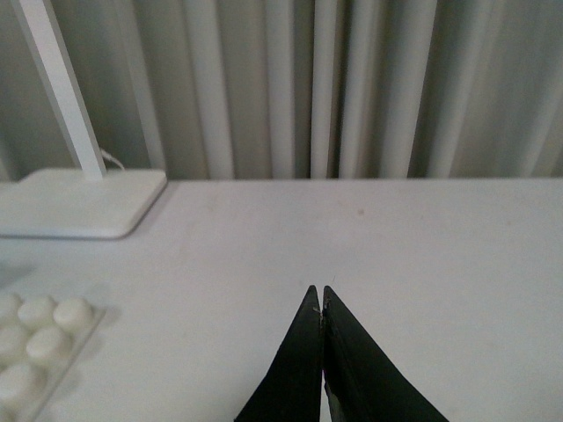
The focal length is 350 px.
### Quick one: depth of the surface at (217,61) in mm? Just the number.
484

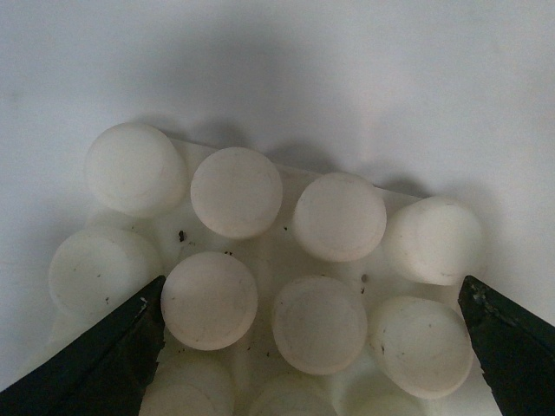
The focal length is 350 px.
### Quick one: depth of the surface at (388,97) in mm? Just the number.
125

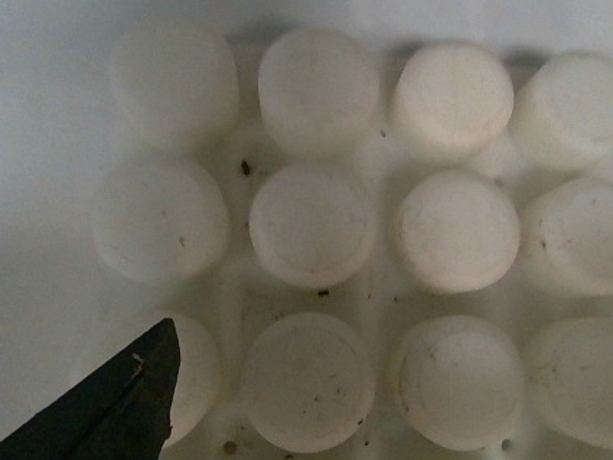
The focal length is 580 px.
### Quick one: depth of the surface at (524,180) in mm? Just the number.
147

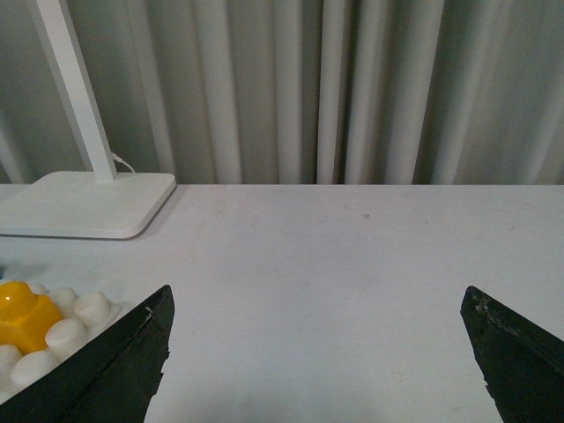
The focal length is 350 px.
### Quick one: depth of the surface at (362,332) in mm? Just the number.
300

